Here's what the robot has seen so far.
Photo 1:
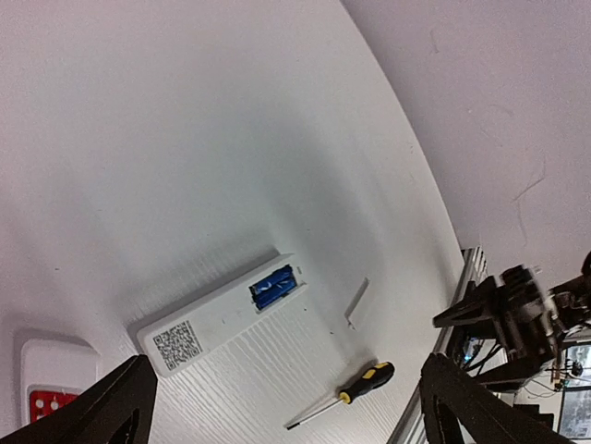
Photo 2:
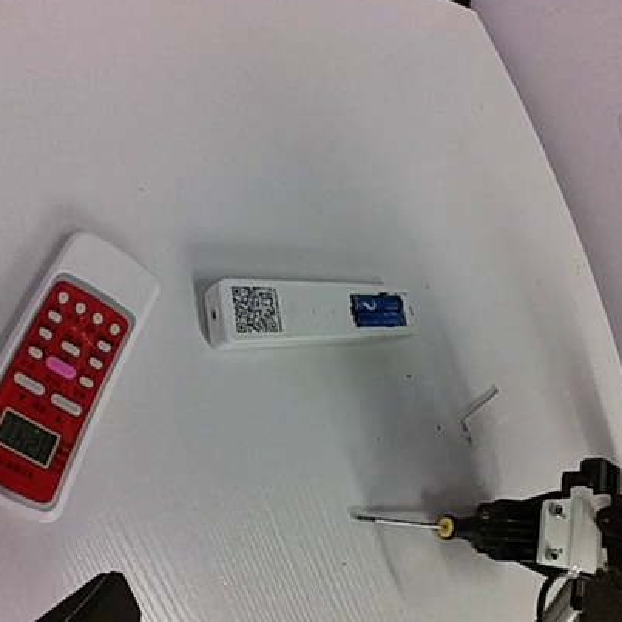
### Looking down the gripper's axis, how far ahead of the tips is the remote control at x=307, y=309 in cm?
21.9 centimeters

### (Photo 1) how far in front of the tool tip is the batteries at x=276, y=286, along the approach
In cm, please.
14.5 centimeters

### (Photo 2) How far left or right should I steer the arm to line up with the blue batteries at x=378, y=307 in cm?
right by 1.4 centimeters

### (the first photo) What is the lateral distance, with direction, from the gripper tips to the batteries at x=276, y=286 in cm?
left by 0.8 centimeters

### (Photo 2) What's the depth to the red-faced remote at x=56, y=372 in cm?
20.4 centimeters

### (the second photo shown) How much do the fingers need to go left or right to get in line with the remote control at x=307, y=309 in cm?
left by 2.9 centimeters

